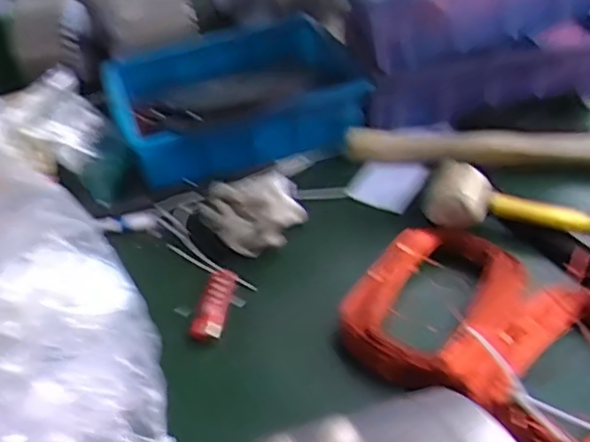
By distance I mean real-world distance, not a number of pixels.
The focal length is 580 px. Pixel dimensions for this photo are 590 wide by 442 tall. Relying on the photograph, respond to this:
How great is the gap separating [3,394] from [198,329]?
0.604 ft

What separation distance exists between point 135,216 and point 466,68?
1.374 feet

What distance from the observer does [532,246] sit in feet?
2.014

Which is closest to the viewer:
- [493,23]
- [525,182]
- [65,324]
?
[65,324]

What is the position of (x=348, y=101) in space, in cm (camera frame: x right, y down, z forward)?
(6.0, -13.8, 70.8)

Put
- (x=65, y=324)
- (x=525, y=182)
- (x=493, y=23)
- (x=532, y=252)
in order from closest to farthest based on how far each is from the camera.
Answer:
(x=65, y=324)
(x=532, y=252)
(x=493, y=23)
(x=525, y=182)

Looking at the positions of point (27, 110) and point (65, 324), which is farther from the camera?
point (27, 110)

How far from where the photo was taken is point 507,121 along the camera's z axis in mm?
769

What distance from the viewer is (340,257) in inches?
23.68

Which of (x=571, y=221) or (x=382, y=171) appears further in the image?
(x=382, y=171)

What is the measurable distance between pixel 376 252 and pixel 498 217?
0.138 metres

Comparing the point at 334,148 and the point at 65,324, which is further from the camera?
the point at 334,148

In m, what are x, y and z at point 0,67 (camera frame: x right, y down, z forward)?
(-0.425, -0.221, 0.813)

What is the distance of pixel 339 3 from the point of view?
81.6 centimetres

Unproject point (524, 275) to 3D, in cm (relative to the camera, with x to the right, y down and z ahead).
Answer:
(20.9, 5.2, 56.7)

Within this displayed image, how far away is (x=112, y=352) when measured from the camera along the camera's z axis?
452 millimetres

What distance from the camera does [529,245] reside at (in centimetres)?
61.6

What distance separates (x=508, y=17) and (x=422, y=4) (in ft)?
0.307

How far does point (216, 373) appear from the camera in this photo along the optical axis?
0.519 m

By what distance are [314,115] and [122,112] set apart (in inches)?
9.01

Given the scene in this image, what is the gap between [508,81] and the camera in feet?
2.411

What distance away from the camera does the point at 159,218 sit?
0.654 metres

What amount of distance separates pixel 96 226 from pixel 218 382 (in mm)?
222
